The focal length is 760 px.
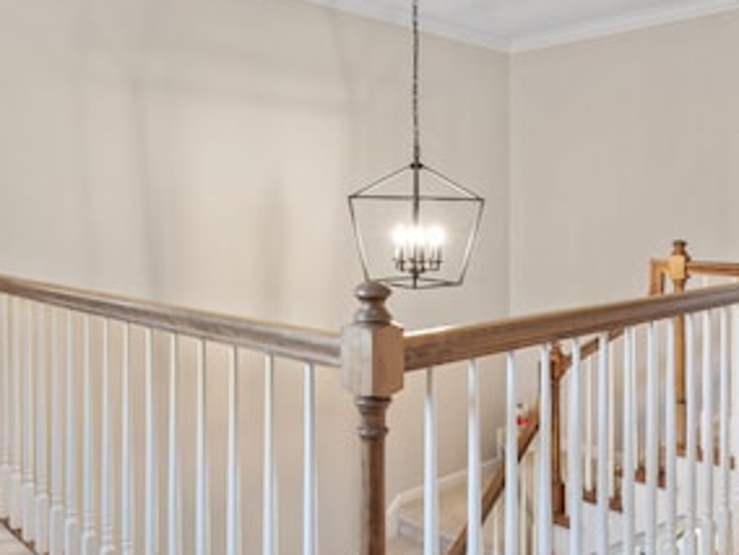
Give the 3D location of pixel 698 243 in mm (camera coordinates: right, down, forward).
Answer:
(1890, -207, 4469)

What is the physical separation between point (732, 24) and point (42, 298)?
12.8ft

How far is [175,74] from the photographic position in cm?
346

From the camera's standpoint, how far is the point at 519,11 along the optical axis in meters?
4.57

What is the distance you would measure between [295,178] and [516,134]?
6.49 ft

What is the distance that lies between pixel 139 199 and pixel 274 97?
981 millimetres

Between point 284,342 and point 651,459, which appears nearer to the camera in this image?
point 284,342

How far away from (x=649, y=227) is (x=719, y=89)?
88 cm

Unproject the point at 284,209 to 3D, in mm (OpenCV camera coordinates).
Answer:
(-456, -366, 4001)

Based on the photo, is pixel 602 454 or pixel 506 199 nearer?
pixel 602 454

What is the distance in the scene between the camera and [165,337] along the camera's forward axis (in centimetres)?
349

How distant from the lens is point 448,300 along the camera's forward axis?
16.5ft

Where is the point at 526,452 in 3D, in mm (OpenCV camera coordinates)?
(782, 866, 3929)

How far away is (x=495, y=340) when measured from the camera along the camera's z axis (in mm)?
1441

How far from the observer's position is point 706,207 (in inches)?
174

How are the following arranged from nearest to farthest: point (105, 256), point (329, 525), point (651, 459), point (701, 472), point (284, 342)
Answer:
point (284, 342), point (651, 459), point (701, 472), point (105, 256), point (329, 525)

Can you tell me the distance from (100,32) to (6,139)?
2.09 ft

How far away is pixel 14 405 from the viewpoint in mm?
2613

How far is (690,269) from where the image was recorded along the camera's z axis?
3.83 meters

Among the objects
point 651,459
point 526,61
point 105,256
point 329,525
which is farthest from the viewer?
point 526,61

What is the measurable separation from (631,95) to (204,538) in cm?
399

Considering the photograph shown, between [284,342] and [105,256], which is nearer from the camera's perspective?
[284,342]

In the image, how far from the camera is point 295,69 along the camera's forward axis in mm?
4029
